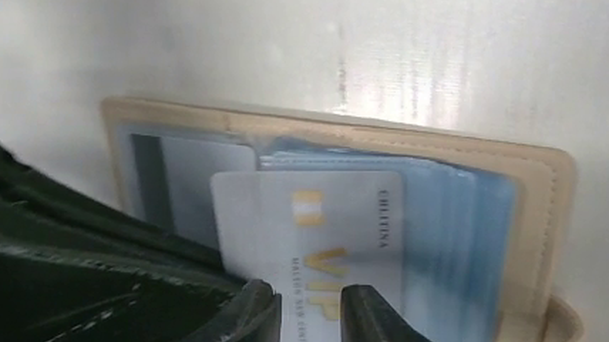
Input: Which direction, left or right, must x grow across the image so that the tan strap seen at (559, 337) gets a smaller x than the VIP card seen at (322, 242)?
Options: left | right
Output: left
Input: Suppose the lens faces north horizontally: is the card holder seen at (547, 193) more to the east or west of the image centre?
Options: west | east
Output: east
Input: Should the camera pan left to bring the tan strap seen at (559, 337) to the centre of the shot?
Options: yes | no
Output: no
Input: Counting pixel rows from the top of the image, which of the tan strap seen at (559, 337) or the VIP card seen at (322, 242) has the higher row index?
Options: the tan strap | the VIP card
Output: the tan strap
